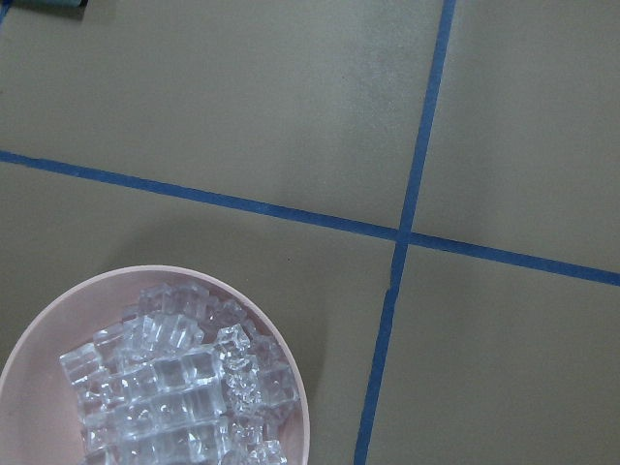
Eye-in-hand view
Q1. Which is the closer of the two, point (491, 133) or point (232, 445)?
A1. point (232, 445)

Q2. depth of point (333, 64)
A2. around 39.2 centimeters

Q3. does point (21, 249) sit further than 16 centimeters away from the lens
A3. yes

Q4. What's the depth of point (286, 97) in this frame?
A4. around 39.2 centimeters

